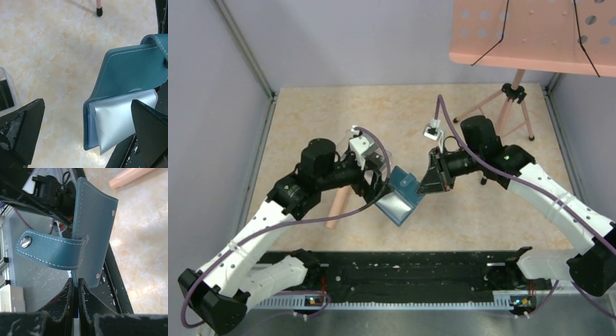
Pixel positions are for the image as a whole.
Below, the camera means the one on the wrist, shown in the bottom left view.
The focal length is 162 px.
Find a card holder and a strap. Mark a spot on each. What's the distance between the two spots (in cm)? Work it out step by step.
Card holder: pixel (93, 232), depth ≈ 15.7 cm
Strap: pixel (50, 250), depth ≈ 10.8 cm
Difference across the image ≈ 3.8 cm
Depth difference = 15.7 - 10.8 = 4.9 cm
Straight-line distance = sqrt(difference across the image^2 + depth difference^2) = sqrt(3.8^2 + 4.9^2) = 6.2 cm
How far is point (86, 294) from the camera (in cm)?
10.2
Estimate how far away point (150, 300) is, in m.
0.340
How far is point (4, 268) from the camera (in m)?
0.827
